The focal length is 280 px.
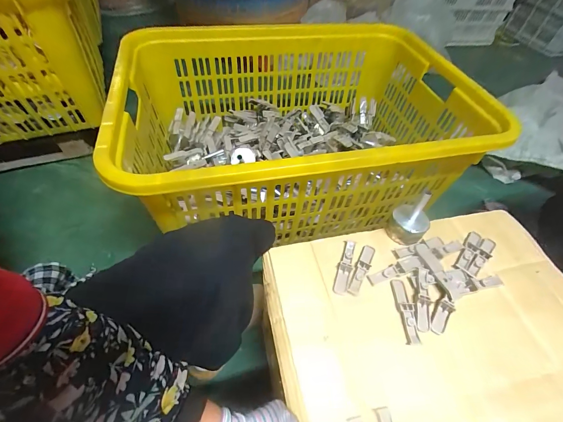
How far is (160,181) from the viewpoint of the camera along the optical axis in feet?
1.373

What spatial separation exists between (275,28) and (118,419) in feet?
2.899

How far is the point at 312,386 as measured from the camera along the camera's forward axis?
376mm

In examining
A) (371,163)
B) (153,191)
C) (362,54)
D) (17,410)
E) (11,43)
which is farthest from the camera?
(362,54)

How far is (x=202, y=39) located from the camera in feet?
2.436

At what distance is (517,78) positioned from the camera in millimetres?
1508

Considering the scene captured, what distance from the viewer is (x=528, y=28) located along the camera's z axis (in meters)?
1.890

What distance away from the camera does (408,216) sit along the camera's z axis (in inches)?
19.32

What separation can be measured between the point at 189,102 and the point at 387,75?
697 mm

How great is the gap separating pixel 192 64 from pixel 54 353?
30.26 inches

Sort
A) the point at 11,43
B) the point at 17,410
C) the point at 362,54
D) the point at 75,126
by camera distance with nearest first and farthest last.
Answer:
the point at 17,410
the point at 11,43
the point at 75,126
the point at 362,54

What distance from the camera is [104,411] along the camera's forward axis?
0.246 metres

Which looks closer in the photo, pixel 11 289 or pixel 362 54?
pixel 11 289

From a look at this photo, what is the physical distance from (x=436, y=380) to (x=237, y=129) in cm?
79.3

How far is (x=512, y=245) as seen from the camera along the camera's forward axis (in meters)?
0.515

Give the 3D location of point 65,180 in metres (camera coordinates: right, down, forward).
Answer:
(-0.693, -0.099, 0.903)

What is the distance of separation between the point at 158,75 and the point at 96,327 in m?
0.771

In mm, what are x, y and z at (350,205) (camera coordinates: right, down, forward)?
(157, -13, 646)

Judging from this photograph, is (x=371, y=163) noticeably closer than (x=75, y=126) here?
Yes

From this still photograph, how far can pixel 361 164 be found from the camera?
0.489 metres

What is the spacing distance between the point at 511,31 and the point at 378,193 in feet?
7.365

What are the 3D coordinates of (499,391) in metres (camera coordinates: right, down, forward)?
(0.293, 0.243, 0.379)

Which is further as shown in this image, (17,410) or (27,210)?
(27,210)
